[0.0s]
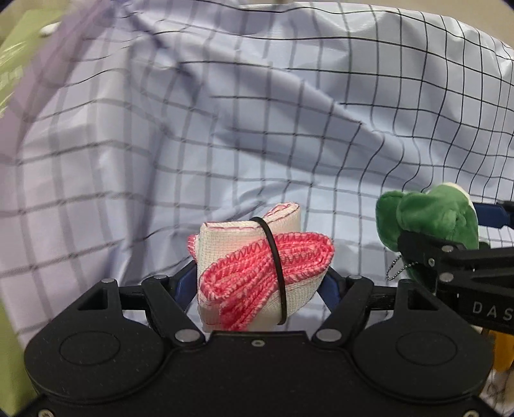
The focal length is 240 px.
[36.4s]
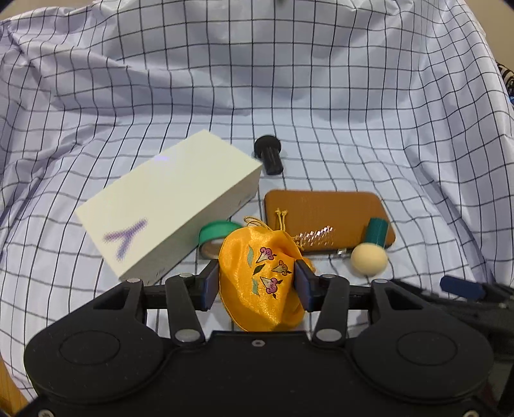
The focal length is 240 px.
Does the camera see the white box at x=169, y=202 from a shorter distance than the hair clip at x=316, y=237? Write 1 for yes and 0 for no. 1
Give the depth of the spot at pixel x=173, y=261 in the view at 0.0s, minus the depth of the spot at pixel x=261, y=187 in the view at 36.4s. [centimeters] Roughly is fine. -8 centimetres
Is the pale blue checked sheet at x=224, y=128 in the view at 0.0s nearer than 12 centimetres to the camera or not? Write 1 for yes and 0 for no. 0
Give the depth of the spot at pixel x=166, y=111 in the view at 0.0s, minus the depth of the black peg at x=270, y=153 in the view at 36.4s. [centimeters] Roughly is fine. -6 centimetres
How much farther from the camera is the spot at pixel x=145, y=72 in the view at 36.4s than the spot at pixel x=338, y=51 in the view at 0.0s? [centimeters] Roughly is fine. 7 centimetres
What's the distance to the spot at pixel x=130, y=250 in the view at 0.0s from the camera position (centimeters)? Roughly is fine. about 18 centimetres
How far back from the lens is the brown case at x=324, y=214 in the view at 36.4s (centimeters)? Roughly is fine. about 25 centimetres
